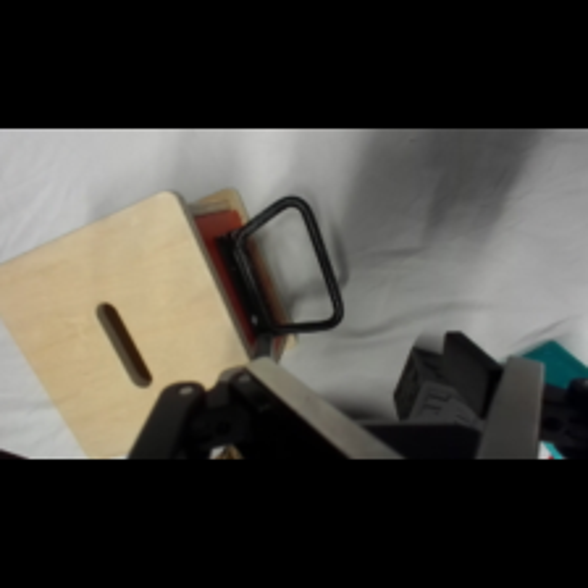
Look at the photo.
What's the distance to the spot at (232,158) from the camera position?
About 26.3 cm
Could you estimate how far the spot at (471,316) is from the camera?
About 27.5 cm
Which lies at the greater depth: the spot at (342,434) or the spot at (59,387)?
The spot at (59,387)
